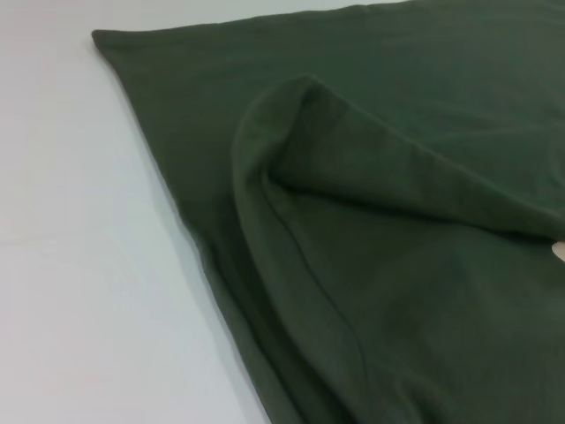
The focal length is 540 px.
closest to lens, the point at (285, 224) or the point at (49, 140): The point at (285, 224)
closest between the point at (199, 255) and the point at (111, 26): The point at (199, 255)
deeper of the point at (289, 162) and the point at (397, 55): The point at (397, 55)
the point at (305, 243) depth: 27.6 cm
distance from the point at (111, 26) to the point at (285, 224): 26.2 cm
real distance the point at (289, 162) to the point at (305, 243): 5.0 cm
